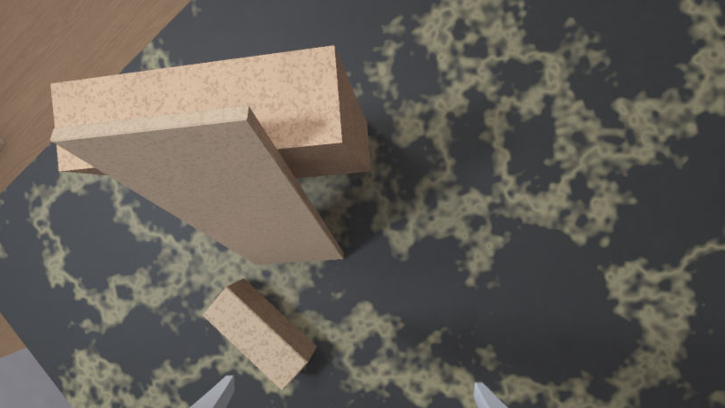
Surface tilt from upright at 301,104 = 90 degrees
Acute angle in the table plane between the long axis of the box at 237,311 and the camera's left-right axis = 41 degrees
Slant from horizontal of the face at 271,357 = 0 degrees
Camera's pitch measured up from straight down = 6 degrees
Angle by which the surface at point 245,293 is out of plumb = 0 degrees
